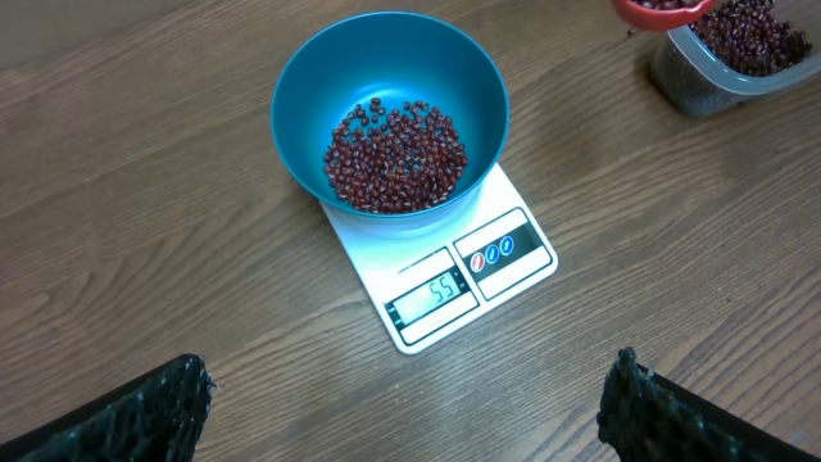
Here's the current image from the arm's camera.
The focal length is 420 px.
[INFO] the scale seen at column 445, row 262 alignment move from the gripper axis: right 27 mm, then down 101 mm
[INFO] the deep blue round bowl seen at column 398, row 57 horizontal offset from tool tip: left 12 mm
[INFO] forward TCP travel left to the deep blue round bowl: 306 mm
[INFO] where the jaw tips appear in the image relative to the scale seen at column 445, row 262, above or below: below
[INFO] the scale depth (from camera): 342 mm
